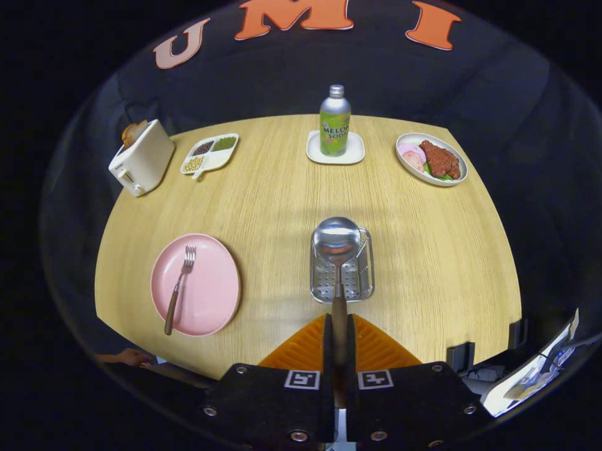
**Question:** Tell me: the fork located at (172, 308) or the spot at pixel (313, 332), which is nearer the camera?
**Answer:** It looks like the spot at pixel (313, 332) is nearer.

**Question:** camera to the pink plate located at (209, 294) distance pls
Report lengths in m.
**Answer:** Estimated at 0.321m.

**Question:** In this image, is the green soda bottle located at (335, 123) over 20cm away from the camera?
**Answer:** Yes.

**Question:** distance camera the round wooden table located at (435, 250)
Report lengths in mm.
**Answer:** It's about 309mm away.

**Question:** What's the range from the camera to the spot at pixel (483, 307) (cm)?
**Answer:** Its depth is about 23.4cm.

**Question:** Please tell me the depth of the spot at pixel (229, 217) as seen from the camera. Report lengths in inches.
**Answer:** That's 15.8in.

